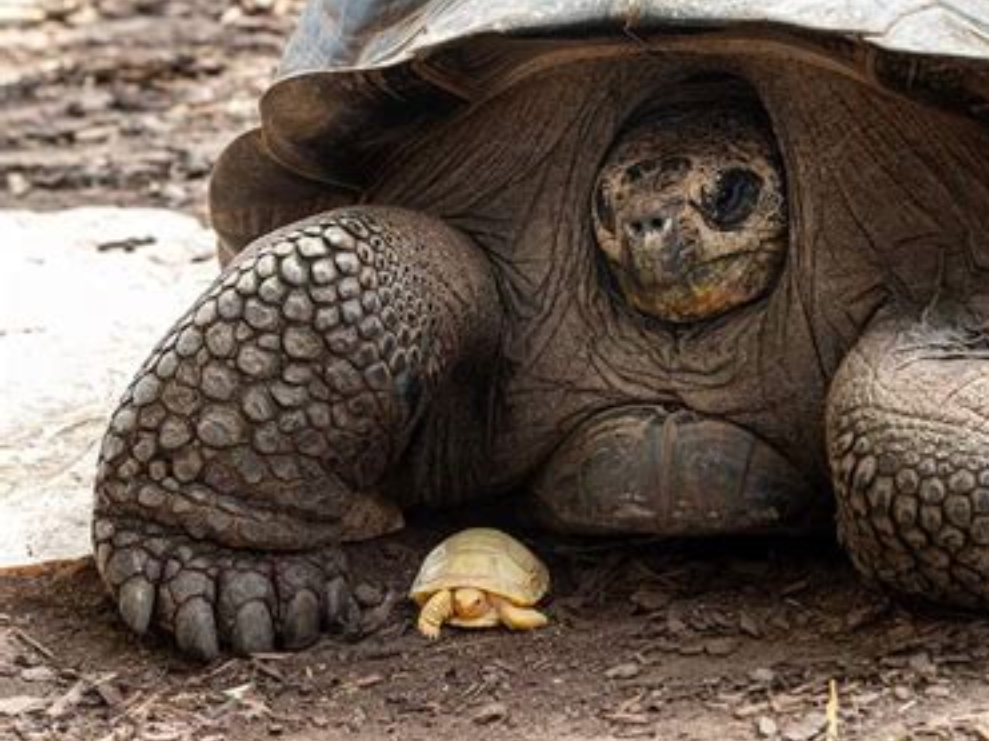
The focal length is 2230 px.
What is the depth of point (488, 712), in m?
3.162
